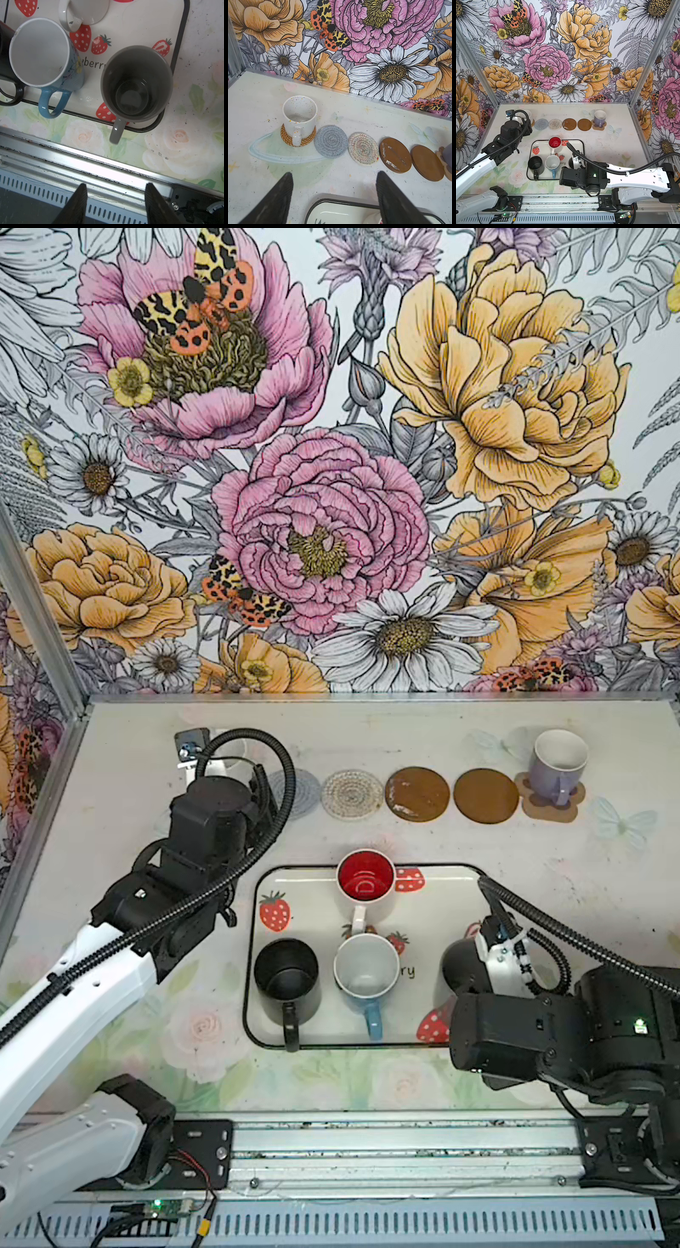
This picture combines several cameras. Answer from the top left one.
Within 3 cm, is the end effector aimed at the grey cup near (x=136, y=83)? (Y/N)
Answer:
N
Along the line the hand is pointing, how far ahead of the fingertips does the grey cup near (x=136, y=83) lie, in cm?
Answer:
18.4 cm
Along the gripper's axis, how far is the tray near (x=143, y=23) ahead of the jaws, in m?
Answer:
0.237 m
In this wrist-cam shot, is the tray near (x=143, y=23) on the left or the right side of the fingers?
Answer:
right
